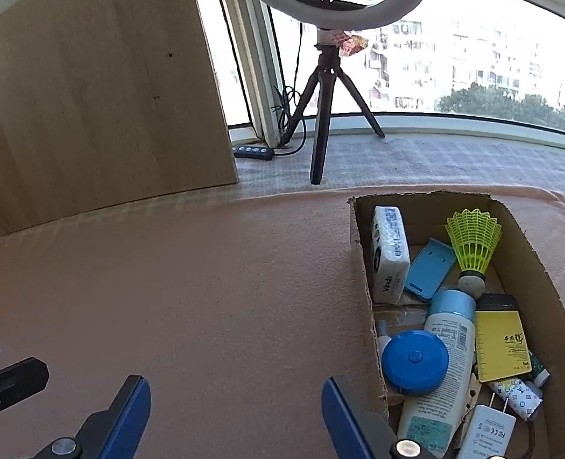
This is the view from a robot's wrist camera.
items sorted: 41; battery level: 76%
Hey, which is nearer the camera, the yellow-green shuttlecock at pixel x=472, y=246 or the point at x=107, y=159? The yellow-green shuttlecock at pixel x=472, y=246 is closest.
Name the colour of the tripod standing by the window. Black
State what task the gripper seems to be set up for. It seems to be set up for picking small items out of a cardboard box or putting them into it.
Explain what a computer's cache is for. A cache keeps frequently used data close at hand so the computer can get to it faster.
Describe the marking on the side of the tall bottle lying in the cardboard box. It has small lines of dark printed text on its pale side.
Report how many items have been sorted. 41 items have been sorted.
